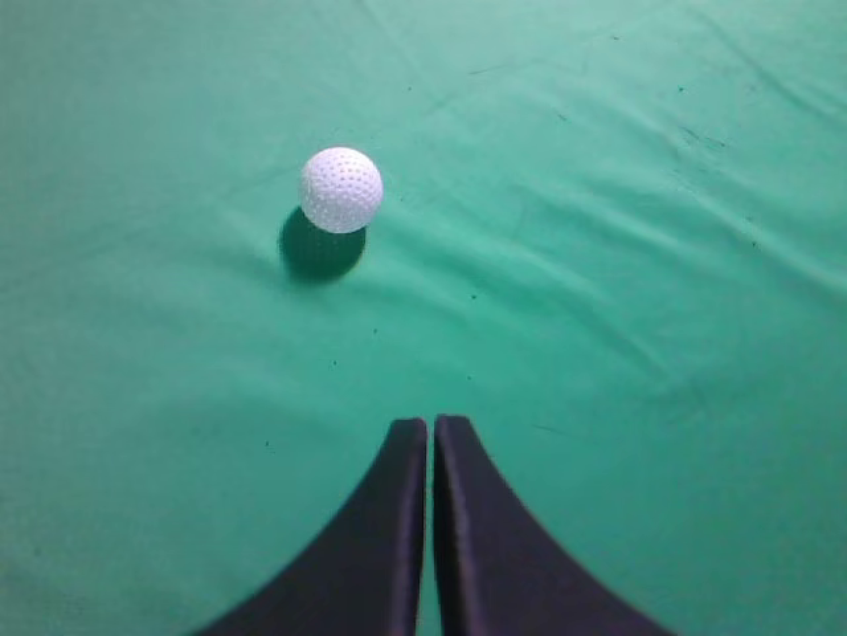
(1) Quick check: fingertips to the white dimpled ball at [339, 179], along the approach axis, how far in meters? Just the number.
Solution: 0.187
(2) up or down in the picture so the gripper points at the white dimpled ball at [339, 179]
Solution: up
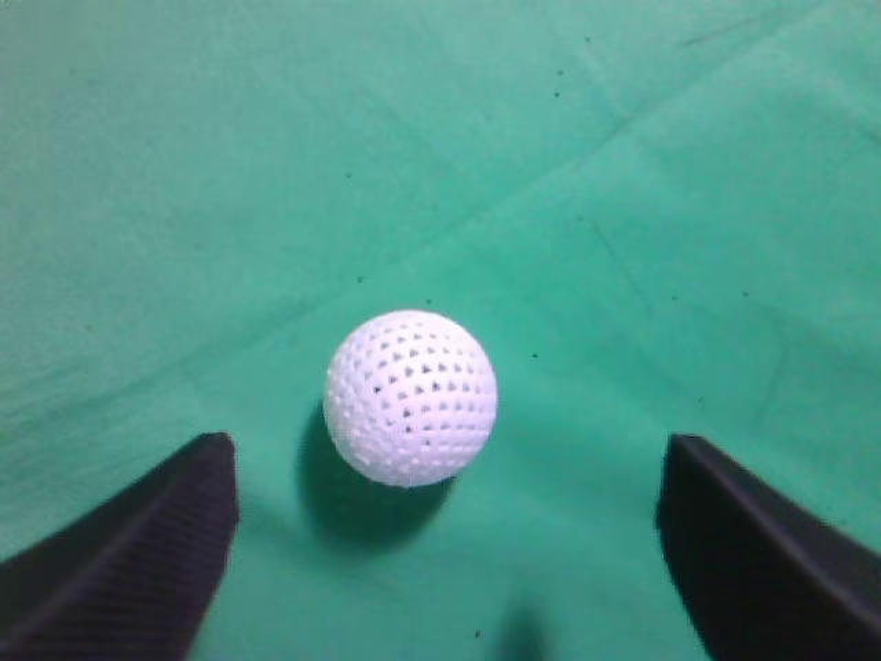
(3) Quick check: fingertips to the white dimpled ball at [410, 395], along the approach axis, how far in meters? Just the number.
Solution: 0.021
